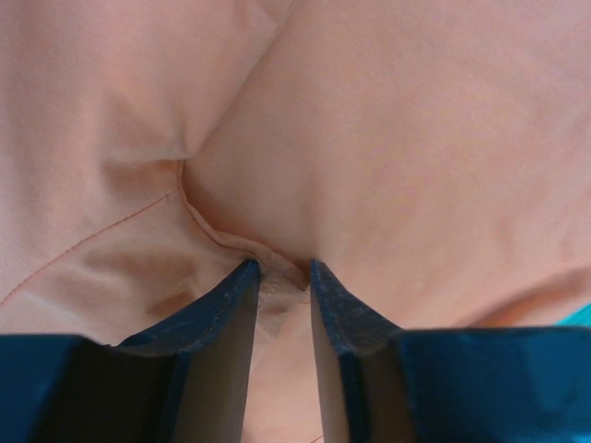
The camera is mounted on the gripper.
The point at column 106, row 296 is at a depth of 13.7 centimeters.
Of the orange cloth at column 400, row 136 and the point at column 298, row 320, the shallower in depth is the orange cloth at column 400, row 136.
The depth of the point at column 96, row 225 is 12.5 centimeters.
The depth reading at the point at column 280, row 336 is 17.2 centimeters.
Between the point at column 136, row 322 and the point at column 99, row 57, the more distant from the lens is the point at column 136, row 322.
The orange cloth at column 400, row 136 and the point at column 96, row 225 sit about 10.9 centimeters from each other.
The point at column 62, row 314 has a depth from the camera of 14.0 centimeters.
